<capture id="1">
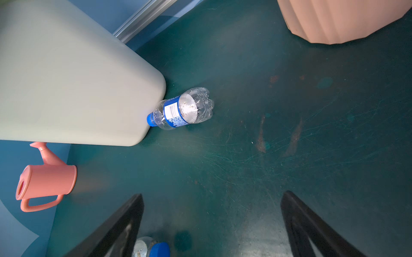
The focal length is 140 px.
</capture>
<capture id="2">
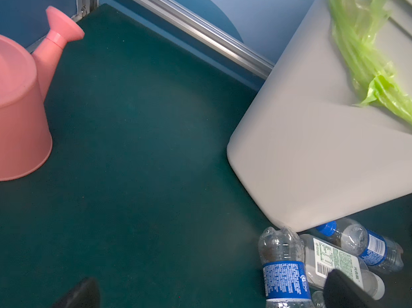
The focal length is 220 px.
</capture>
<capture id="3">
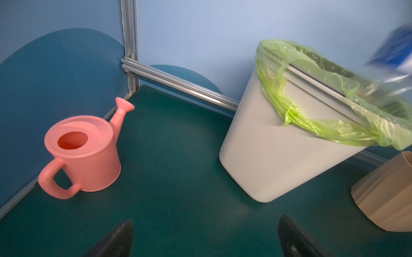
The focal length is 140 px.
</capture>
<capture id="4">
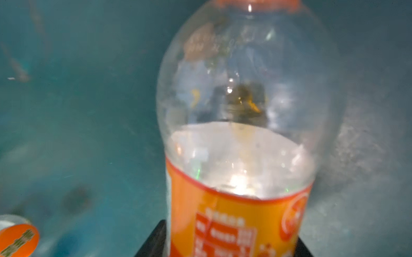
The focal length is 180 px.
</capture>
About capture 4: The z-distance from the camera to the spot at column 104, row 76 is 13.0 centimeters.
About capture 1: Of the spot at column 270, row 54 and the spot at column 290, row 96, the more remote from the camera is the spot at column 270, row 54.
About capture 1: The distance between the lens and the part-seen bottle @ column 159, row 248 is 23.0 centimeters.
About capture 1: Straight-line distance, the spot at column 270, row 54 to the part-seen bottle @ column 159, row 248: 35.8 centimeters.
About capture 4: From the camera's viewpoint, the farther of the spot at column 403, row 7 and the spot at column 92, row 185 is the spot at column 92, row 185.
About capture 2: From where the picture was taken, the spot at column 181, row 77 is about 48.5 centimeters away.
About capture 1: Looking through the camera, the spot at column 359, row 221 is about 15.6 centimeters away.
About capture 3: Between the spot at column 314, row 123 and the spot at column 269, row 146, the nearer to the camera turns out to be the spot at column 314, row 123.
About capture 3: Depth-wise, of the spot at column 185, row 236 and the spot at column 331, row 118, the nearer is the spot at column 331, row 118.
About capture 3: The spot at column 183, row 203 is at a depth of 33.8 centimeters.
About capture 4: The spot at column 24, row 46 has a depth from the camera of 14.6 centimeters.
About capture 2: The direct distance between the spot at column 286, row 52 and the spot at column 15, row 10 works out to 41.8 centimeters.
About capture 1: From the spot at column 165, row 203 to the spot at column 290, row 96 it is 29.8 centimeters.
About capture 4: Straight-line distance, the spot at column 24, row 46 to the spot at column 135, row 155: 12.0 centimeters.
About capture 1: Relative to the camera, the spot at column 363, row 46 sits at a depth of 19.1 centimeters.
